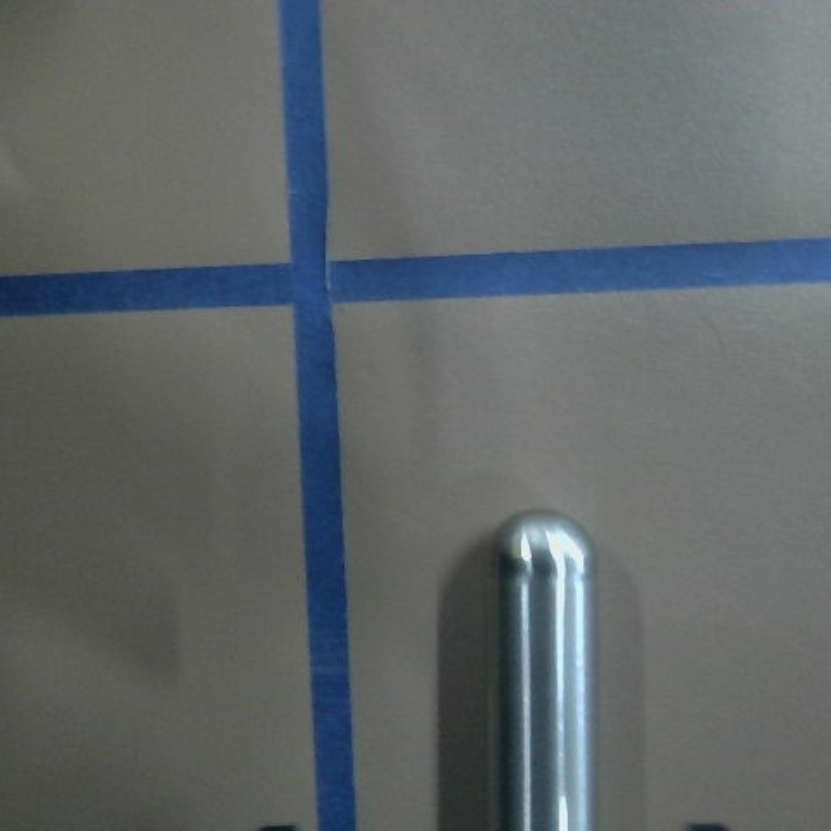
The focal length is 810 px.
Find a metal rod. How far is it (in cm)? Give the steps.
Position in the image: (544, 553)
Endpoints: (499, 670), (592, 670)
Span in pixels = 592 - 499 = 93 px
Actual span ≈ 2.1 cm
Depth = focal length × actual span / span in pixels = 810 × 2.1 / 93 = 18.3 cm
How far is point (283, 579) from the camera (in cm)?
19.5
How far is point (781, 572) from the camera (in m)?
0.183
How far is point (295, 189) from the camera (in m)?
0.189
